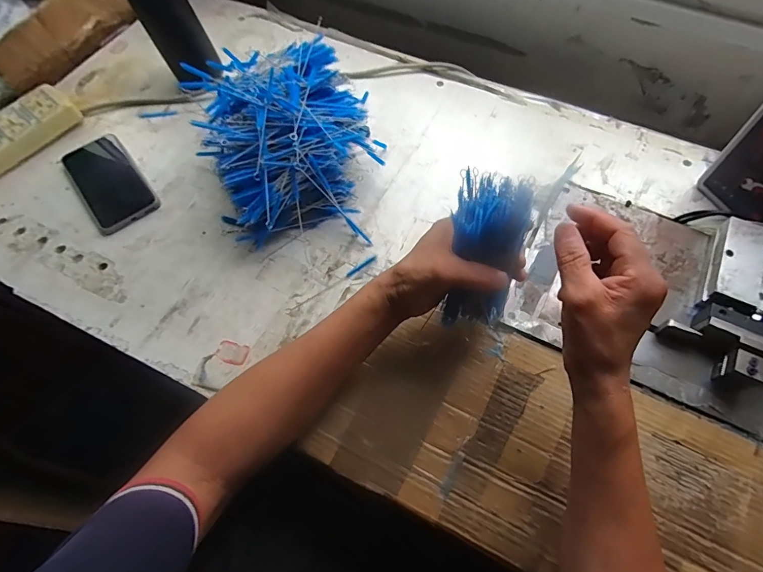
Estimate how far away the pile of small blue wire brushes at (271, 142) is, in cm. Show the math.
Edge pixels: (258, 52), (258, 247)
Physical size ≈ 24.8 cm
Size in pixels = 247 − 52 = 195 px
Focal length ≈ 400 px
Depth = focal length × physical size ÷ size in pixels = 400 × 24.8 ÷ 195 = 50.9 cm
